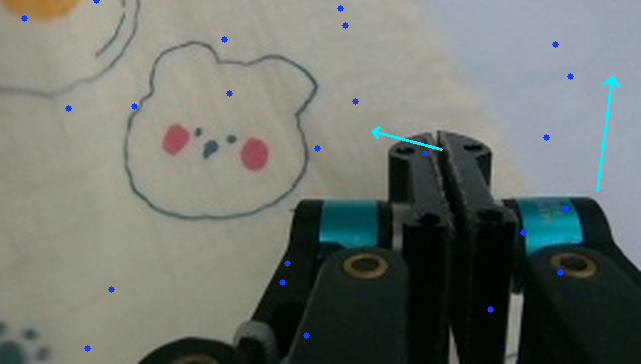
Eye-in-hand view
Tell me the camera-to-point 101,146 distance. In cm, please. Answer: 16.1cm
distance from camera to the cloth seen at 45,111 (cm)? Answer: 16.6cm
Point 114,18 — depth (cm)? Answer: 17.9cm
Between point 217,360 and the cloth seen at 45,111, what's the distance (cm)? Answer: 13.3cm
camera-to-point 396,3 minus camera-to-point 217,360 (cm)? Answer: 11.5cm
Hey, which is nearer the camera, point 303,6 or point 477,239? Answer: Point 477,239
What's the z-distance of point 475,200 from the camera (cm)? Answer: 8.0cm
